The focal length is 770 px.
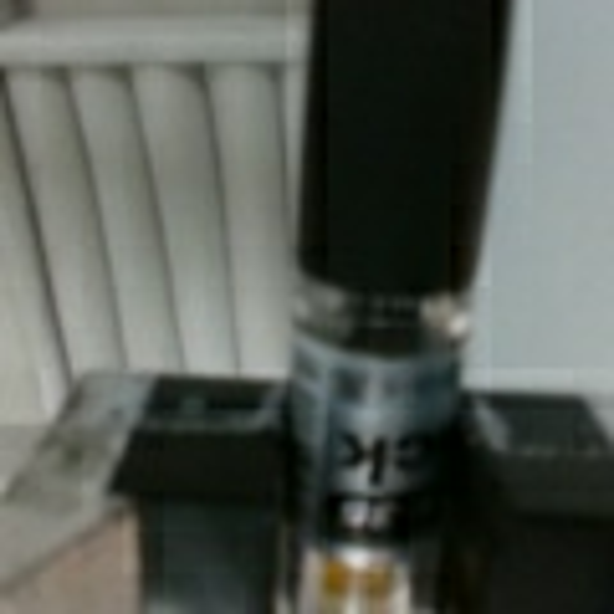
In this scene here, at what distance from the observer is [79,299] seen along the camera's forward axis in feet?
0.45

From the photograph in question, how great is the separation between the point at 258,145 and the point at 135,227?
0.03 meters

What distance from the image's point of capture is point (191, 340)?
5.54 inches

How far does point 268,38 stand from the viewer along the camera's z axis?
0.372 ft

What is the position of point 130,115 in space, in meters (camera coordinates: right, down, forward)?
(-0.031, -0.033, 0.121)

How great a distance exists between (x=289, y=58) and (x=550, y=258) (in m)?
0.10

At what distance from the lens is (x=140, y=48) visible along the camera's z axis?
11.4 cm

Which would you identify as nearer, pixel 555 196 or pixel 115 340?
pixel 115 340

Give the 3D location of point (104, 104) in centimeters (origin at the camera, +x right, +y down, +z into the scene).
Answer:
(-3.5, -3.5, 12.0)

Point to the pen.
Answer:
(391, 166)

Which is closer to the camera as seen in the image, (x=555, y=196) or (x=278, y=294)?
(x=278, y=294)

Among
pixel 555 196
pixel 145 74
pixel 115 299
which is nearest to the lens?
pixel 145 74

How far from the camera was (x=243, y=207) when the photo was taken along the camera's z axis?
0.13 m

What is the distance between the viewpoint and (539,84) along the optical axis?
18.2cm

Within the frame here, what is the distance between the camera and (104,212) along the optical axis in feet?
0.42

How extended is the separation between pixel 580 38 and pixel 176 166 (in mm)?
107

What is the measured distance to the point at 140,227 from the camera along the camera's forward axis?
5.10 inches
